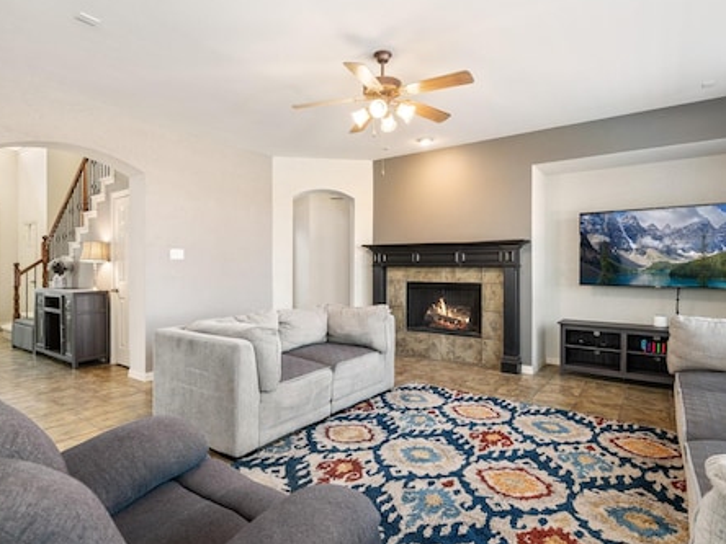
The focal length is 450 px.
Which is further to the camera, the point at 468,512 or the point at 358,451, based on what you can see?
the point at 358,451

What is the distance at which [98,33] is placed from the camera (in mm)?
2719

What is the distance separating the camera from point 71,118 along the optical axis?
3.73 m

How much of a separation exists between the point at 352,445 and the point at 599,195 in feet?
13.2

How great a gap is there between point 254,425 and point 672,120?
4434mm

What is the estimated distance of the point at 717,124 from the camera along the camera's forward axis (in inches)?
159

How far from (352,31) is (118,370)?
14.2 feet

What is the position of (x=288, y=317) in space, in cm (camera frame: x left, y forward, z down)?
(63, 373, 38)

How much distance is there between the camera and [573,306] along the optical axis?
529 cm

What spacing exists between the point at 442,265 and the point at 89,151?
3.93 meters

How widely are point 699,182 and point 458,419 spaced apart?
3.53 meters

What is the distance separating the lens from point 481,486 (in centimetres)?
241

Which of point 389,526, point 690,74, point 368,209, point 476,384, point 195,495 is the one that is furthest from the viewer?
point 368,209

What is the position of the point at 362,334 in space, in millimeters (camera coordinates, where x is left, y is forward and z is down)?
(14, 3855, 536)

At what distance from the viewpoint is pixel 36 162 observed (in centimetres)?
820

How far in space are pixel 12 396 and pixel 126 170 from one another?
2.31m

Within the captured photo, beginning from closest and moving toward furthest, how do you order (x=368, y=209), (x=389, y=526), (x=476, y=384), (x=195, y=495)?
1. (x=195, y=495)
2. (x=389, y=526)
3. (x=476, y=384)
4. (x=368, y=209)

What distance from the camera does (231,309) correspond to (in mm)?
5292

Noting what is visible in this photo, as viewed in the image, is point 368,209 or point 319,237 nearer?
point 368,209

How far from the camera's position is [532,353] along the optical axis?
196 inches

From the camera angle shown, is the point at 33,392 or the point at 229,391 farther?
the point at 33,392

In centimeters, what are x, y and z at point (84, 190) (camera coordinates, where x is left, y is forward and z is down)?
(395, 615, -116)

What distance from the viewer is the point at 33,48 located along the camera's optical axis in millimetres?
2886
